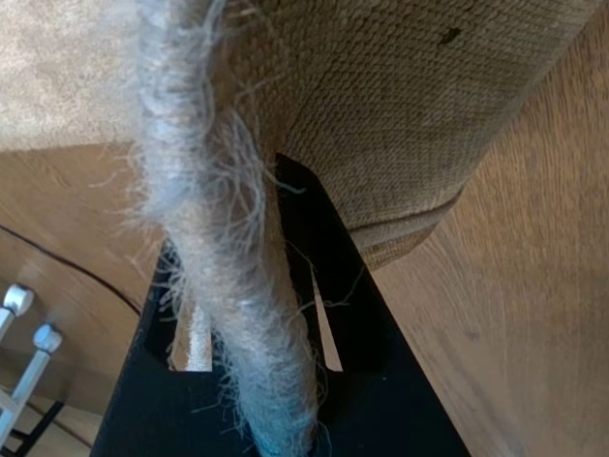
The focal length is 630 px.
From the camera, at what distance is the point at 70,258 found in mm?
786

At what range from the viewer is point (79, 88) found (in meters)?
0.471

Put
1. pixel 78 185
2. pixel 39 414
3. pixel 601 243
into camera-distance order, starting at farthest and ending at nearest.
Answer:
1. pixel 39 414
2. pixel 78 185
3. pixel 601 243

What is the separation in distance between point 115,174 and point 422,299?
308 millimetres

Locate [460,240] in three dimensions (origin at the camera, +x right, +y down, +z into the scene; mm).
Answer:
(117, 9, 516)

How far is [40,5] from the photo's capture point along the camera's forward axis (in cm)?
40.4

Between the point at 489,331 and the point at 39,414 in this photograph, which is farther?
the point at 39,414

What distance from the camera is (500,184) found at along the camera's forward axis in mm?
451

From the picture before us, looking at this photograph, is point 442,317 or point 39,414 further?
point 39,414

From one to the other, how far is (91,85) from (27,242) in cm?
40.1

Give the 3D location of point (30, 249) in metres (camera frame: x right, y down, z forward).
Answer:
(-0.371, 0.029, 0.804)

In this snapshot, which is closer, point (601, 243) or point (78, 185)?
point (601, 243)

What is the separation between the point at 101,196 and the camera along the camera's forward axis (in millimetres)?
618

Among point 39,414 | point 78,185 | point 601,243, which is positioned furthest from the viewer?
point 39,414

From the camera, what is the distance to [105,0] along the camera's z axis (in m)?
0.386

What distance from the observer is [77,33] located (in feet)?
1.375

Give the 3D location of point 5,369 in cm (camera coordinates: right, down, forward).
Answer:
(-66.7, 31.7, 132.0)

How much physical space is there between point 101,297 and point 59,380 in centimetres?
69.5

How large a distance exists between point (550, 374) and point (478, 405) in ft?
0.440

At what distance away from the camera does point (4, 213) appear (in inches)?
28.81

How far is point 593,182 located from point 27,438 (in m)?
1.577

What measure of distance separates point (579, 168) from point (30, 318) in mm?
941

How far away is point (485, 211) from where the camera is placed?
1.569 feet
